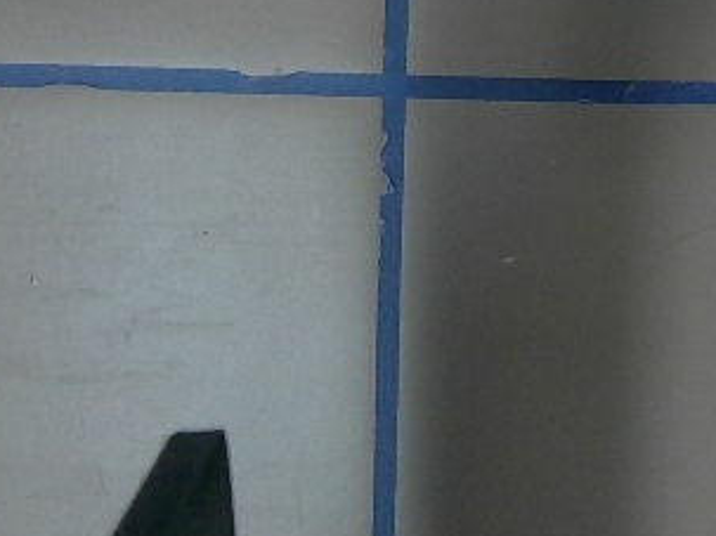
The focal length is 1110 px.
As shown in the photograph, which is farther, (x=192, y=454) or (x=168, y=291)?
(x=168, y=291)

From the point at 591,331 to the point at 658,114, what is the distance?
0.319 feet

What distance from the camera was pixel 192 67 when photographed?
1.496 feet

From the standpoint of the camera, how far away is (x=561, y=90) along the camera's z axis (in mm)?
449

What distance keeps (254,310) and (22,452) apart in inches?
4.62

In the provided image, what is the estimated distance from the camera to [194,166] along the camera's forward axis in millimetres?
465

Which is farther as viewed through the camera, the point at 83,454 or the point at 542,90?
the point at 83,454

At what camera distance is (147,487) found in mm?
132

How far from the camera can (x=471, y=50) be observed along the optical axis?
0.447 metres

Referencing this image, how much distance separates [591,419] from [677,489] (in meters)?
0.051

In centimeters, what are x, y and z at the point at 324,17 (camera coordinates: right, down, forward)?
(-1.3, -10.2, 44.8)

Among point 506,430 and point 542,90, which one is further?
point 506,430

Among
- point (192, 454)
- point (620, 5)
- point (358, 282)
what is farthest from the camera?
point (358, 282)

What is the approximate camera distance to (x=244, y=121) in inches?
18.09

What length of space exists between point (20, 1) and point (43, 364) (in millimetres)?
152

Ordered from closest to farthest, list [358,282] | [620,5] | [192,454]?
1. [192,454]
2. [620,5]
3. [358,282]

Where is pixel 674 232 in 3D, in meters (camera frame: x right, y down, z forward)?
(0.134, -0.015, 0.459)

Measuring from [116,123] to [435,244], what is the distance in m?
0.140

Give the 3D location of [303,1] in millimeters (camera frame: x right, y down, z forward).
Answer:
(-22, -108, 447)

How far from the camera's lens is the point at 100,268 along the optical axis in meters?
0.477

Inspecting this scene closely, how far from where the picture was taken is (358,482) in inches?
19.39

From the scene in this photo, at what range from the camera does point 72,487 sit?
50.0 cm

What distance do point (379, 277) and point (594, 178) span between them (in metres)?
0.100
